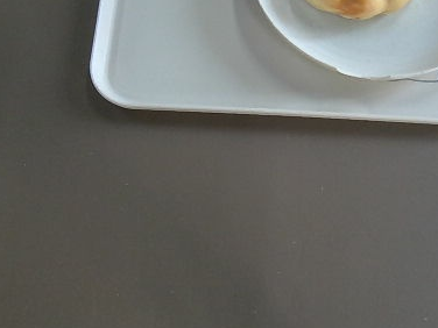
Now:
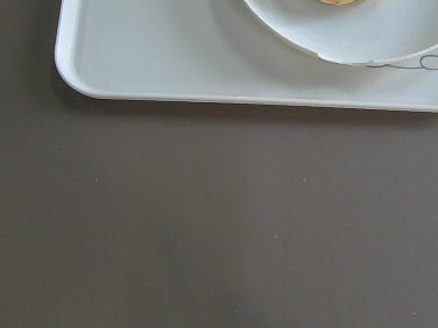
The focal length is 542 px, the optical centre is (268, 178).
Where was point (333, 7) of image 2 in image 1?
[354, 22]
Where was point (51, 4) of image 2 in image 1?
[88, 18]
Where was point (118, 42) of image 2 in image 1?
[149, 55]
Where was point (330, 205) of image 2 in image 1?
[346, 213]
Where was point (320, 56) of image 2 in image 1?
[339, 71]
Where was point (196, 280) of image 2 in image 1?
[217, 282]
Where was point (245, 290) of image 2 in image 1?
[262, 292]
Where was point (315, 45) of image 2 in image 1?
[335, 59]
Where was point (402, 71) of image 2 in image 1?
[420, 84]
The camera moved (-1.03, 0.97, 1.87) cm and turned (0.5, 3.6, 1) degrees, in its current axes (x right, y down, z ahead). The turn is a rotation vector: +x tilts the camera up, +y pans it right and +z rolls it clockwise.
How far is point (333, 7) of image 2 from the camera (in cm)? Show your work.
In image 1: (354, 22)
Lens distortion: small
Corrected for the turn = (354, 22) rotated by (-0.5, -3.6, -1) degrees = (317, 27)
Parallax in y = 27 - 7 = 20 px
Pixels from centre = 27 - 178 = -151 px
Depth = (focal length * move down - pixels from centre * move ahead) / parallax = (542 * 0.97 - (-151) * 1.87) / 20 = (525.74 - (-282.37)) / 20 = 808.11 / 20 = 40.4 cm
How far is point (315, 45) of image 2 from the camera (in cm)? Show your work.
In image 1: (335, 59)
Lens distortion: small
Corrected for the turn = (335, 59) rotated by (-0.5, -3.6, -1) degrees = (299, 64)
Parallax in y = 64 - 45 = 19 px
Pixels from centre = 64 - 178 = -114 px
Depth = (focal length * move down - pixels from centre * move ahead) / parallax = (542 * 0.97 - (-114) * 1.87) / 19 = (525.74 - (-213.18)) / 19 = 738.92 / 19 = 38.9 cm
